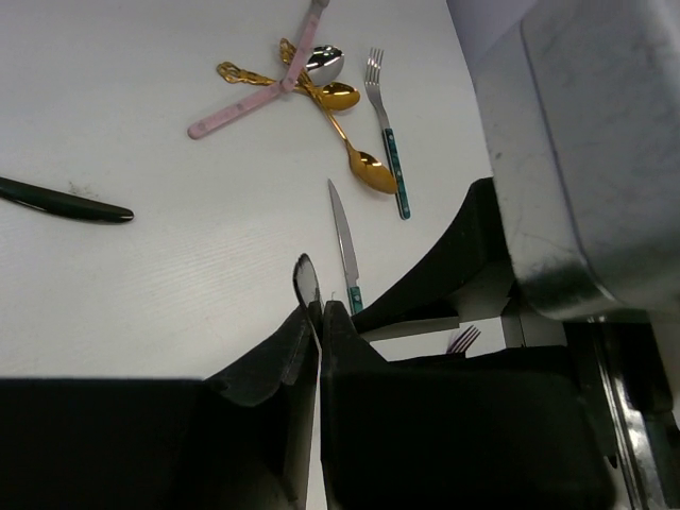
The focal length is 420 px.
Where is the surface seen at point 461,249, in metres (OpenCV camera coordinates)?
(0.035, -0.003, 0.115)

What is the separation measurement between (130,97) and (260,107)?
12.2cm

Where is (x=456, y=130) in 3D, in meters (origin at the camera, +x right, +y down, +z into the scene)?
(0.183, -0.200, 0.630)

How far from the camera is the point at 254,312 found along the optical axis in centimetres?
37.4

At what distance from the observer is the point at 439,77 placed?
62.2cm

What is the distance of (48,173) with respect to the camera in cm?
29.0

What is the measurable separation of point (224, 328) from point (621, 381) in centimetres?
31.1

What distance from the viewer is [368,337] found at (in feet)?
0.546

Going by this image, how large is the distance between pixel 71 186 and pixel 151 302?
101 millimetres

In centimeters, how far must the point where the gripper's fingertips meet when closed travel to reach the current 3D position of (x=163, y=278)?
22.2

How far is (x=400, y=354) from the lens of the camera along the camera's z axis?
48.1 cm

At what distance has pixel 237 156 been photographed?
38.7 centimetres

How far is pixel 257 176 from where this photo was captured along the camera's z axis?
398 mm

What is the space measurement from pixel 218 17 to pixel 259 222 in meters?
0.202

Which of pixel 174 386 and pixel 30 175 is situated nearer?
pixel 174 386

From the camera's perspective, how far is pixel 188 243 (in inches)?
13.62

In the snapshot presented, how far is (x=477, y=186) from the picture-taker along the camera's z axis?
0.336 ft

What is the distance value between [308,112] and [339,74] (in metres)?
0.077

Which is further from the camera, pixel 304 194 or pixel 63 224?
pixel 304 194

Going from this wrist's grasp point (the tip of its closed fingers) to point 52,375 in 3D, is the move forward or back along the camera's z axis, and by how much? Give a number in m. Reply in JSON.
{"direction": "forward", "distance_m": 0.125}

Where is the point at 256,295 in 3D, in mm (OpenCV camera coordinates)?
(-72, 31, 378)

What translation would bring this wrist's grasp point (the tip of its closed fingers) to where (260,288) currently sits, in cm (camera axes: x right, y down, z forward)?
(-6.3, 0.8, 23.2)

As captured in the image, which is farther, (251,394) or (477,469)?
(251,394)

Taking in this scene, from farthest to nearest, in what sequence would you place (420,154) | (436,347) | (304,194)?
(420,154) > (436,347) > (304,194)

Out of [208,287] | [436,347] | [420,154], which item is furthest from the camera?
[420,154]

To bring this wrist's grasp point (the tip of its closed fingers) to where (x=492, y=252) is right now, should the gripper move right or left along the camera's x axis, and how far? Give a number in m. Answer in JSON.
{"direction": "right", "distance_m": 0.044}

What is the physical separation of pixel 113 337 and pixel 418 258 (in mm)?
355
